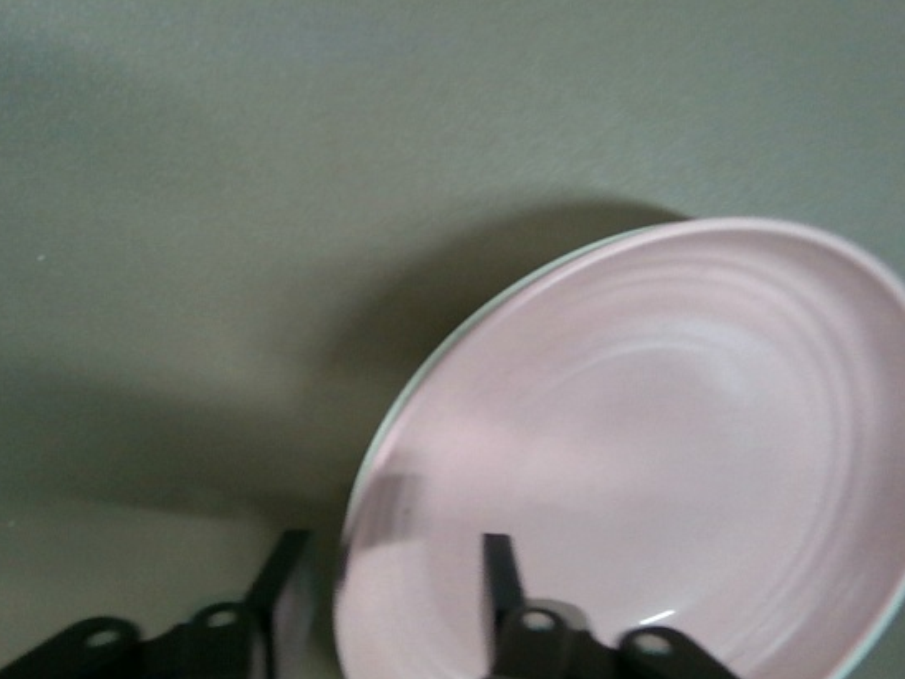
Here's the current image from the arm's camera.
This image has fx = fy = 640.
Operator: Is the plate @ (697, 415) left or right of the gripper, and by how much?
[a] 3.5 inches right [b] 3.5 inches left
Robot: a
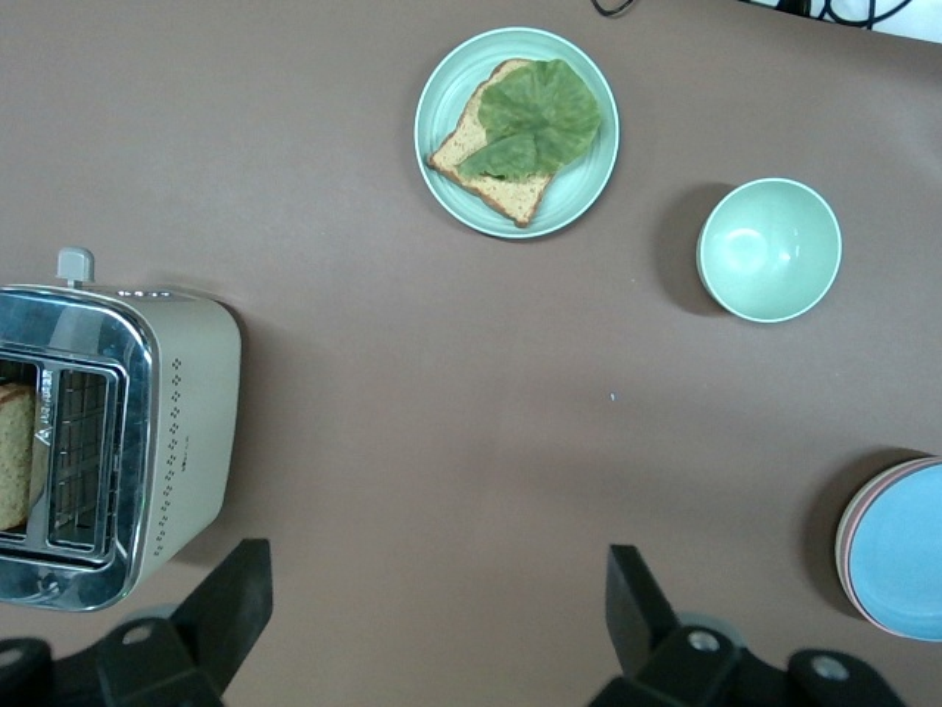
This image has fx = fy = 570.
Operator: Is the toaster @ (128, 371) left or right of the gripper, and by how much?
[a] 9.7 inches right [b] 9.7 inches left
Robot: b
